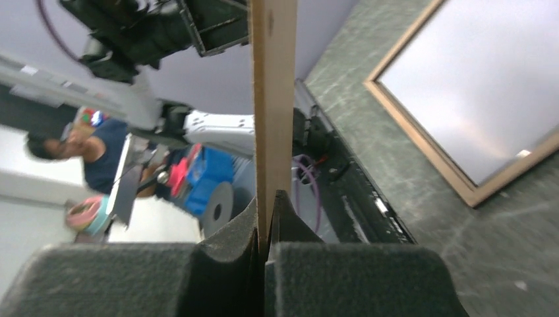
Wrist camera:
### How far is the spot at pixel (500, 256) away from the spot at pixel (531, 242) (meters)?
Looks like 0.037 m.

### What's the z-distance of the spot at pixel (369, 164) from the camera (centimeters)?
Approximately 55.9 cm.

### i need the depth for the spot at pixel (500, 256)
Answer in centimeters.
34.8 cm, roughly.

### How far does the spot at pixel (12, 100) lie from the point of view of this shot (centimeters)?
I'd say 82.4 cm.

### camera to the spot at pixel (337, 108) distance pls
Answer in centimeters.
It's roughly 69.0 cm from the lens.

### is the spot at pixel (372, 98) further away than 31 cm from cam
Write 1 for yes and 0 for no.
1

